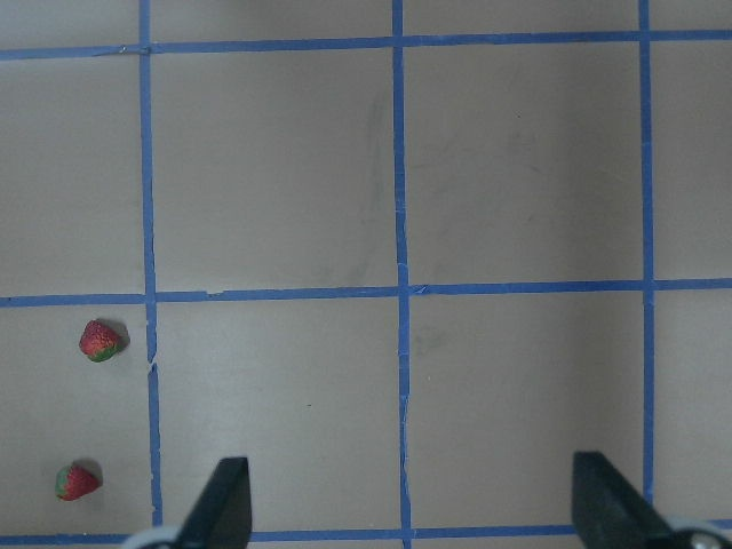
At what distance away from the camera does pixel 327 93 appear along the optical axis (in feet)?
1.66

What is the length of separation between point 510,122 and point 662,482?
377 mm

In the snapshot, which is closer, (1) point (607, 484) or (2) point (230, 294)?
(1) point (607, 484)

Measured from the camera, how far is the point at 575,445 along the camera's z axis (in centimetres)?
51.4

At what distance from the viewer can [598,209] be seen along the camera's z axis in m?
0.51

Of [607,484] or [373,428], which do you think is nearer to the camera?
[607,484]

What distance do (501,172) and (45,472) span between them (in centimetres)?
53.0

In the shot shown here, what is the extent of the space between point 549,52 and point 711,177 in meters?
0.20

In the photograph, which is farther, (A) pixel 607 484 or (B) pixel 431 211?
(B) pixel 431 211

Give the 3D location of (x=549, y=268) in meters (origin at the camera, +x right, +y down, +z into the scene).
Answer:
(0.175, -0.008, 0.509)

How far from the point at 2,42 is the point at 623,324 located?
0.65 meters

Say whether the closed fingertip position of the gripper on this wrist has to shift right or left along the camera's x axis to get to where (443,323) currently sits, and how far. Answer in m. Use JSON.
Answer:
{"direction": "right", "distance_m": 0.061}

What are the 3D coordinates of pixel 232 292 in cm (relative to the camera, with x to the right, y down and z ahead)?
(-13.0, 1.5, 51.1)

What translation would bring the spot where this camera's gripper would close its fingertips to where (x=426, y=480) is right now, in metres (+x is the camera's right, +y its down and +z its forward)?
(0.045, 0.141, 0.355)

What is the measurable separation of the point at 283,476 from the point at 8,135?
1.382 ft

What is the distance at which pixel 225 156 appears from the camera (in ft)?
1.66

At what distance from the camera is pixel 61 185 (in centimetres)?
50.8

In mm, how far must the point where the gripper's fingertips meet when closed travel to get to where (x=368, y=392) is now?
357

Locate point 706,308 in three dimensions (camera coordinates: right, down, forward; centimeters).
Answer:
(32.6, 3.1, 50.9)

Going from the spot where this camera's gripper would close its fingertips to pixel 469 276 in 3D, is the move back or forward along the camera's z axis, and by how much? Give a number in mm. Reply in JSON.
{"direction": "forward", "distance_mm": 350}

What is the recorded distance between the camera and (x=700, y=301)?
1.670ft

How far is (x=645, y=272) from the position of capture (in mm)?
509

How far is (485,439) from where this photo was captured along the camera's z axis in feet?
1.69

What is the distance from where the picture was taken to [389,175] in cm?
50.7

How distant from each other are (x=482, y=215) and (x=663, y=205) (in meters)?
0.17
